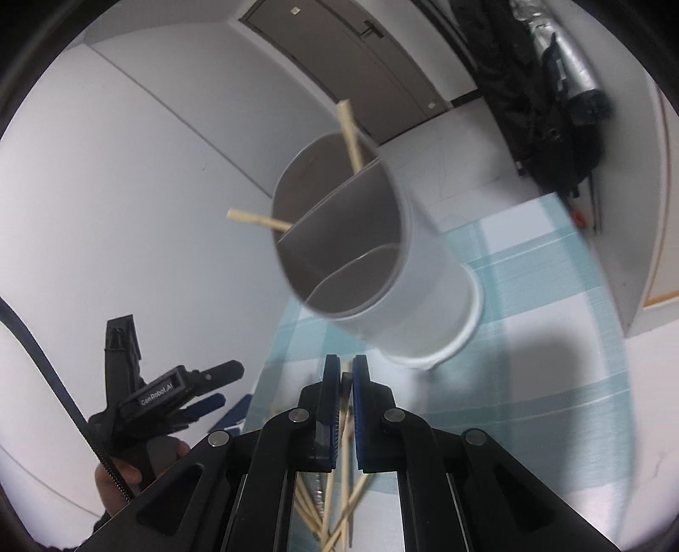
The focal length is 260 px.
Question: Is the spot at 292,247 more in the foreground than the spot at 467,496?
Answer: no

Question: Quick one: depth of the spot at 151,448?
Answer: 155 millimeters

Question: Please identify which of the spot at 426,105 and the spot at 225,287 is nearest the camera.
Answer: the spot at 225,287

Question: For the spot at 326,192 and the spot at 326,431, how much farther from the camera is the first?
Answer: 150 millimeters

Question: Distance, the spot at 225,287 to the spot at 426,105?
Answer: 2202 millimeters

